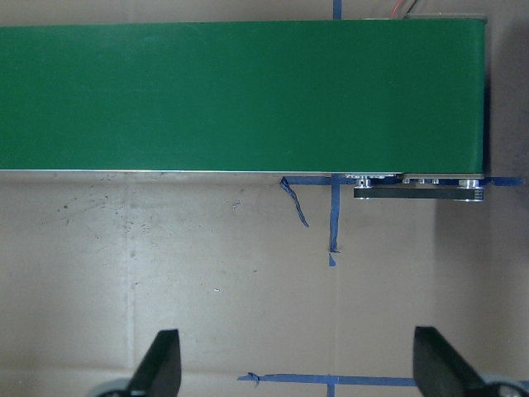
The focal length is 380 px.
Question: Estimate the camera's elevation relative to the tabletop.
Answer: Roughly 0.458 m.

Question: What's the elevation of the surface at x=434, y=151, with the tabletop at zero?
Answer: Roughly 0.072 m.

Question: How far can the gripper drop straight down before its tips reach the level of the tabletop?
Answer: Roughly 0.300 m.

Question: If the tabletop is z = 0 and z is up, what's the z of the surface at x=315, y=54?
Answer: Roughly 0.071 m.

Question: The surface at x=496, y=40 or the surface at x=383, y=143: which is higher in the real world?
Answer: The surface at x=383, y=143.

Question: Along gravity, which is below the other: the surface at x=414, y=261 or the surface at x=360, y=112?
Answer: The surface at x=414, y=261.

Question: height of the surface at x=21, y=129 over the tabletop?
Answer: Roughly 0.074 m.

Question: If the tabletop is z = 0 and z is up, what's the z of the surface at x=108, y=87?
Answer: Roughly 0.073 m.

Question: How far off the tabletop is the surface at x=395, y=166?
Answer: Roughly 0.072 m.

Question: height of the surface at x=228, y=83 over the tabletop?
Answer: Roughly 0.071 m.

